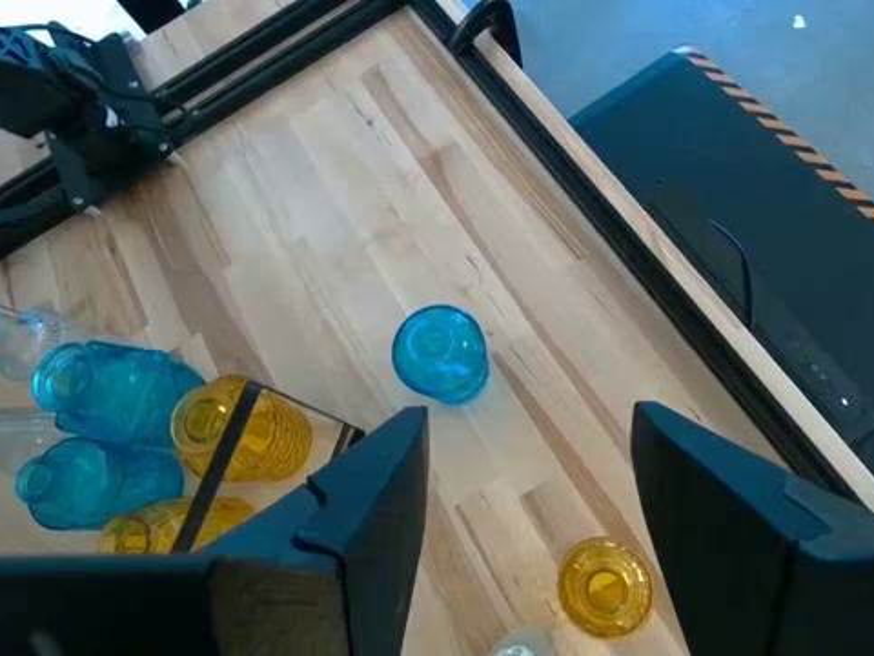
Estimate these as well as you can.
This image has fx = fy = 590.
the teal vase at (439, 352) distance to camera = 17 inches
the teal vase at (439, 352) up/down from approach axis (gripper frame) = 4 inches down
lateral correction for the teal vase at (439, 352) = Left
